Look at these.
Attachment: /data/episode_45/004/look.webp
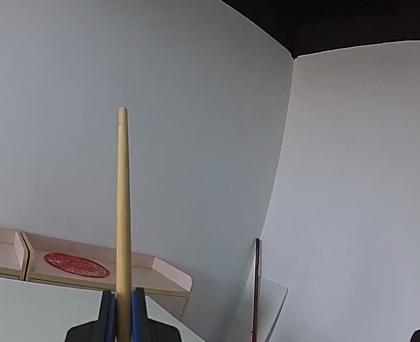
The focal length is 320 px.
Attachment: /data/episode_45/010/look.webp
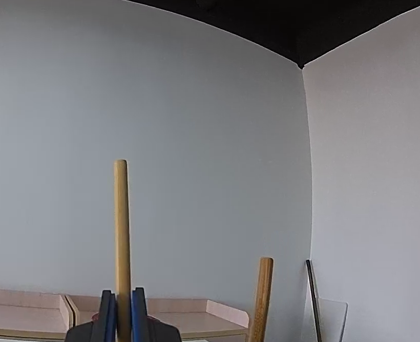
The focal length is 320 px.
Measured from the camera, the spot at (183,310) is 1.55 metres away.
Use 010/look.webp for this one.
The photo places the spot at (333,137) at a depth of 2.12 metres.
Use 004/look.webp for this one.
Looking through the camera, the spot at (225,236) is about 2.08 metres away.
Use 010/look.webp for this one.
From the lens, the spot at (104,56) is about 1.63 metres away.
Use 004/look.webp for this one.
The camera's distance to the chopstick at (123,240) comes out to 0.14 metres.
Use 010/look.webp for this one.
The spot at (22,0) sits 1.45 metres from the camera.
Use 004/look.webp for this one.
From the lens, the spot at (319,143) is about 2.12 metres away.
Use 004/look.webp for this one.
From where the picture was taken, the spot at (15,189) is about 1.28 metres away.
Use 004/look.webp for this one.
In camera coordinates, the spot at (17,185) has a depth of 1.29 metres.
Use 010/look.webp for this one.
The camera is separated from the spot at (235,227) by 1.84 metres.
